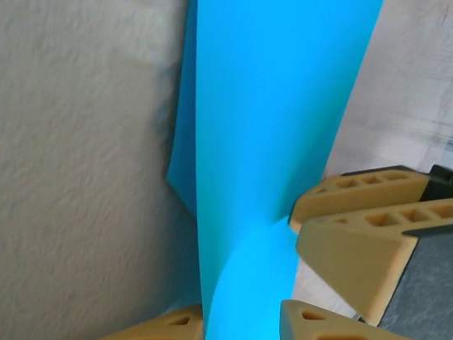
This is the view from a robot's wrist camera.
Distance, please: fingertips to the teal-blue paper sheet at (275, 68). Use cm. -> 7.2
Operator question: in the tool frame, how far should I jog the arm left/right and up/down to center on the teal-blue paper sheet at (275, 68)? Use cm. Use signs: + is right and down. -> [0.9, -6.4]
